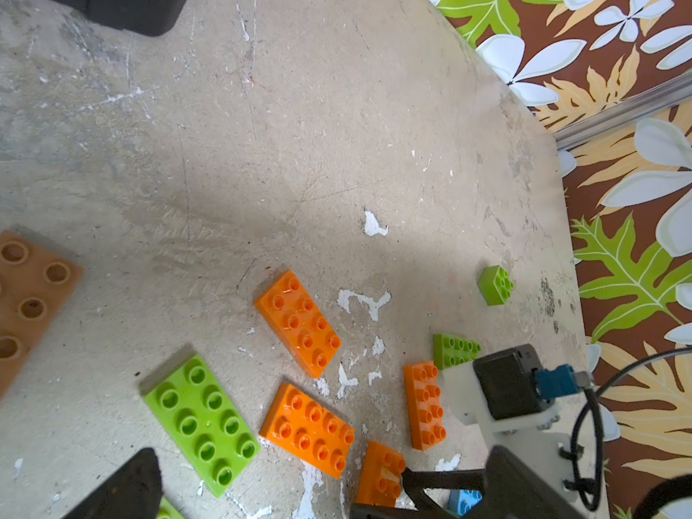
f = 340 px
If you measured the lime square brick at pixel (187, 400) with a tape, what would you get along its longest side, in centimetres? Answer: 6.3 cm
